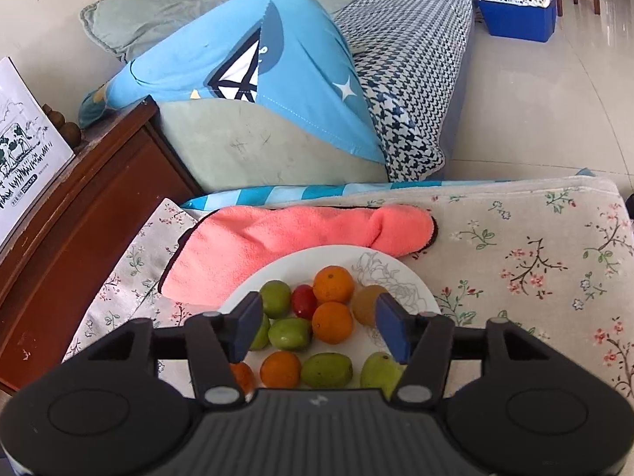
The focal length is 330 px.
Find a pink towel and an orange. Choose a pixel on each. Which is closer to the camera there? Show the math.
Pink towel: at (287, 243), depth: about 31.5 cm
Orange: at (332, 322), depth: about 22.5 cm
Compare the depths: 22.5 < 31.5
Closer to the camera: orange
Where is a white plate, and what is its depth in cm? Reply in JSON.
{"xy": [388, 273], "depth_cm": 25.1}
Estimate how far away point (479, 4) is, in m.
1.170
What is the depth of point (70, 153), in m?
0.370
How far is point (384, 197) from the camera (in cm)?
33.5
